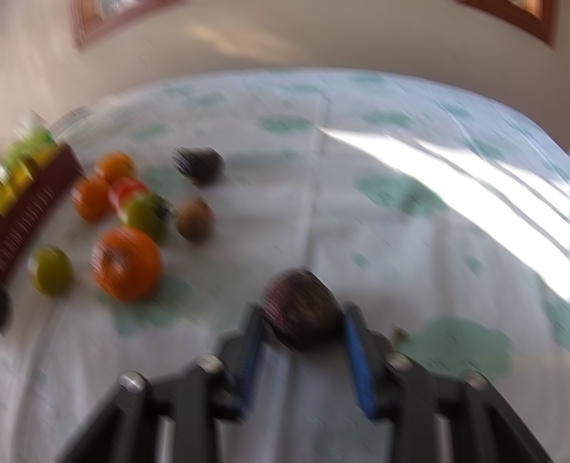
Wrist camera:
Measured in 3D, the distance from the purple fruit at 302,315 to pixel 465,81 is 75 cm.
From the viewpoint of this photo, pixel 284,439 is 9 cm away.
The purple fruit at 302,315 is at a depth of 10 cm.
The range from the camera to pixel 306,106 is 31 cm.
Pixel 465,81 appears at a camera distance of 50 cm.
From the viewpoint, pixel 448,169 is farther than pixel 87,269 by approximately 5 cm.
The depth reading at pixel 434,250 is 15 cm.
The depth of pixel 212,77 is 46 cm.
